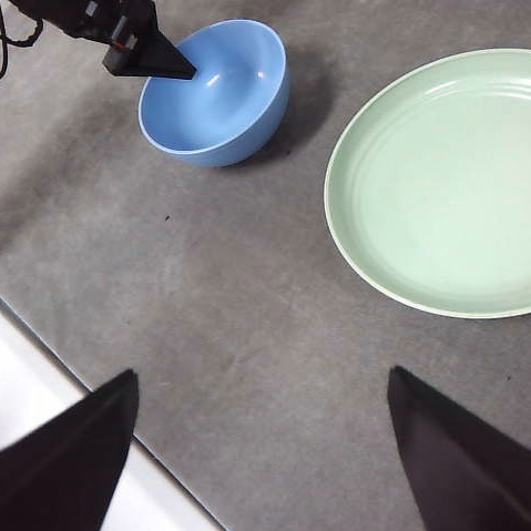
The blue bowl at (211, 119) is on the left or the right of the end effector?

left

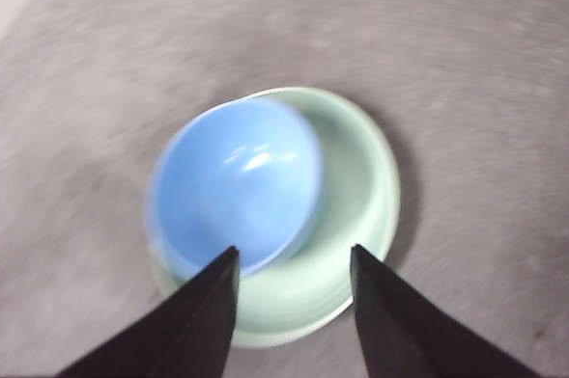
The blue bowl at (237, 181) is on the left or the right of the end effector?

left

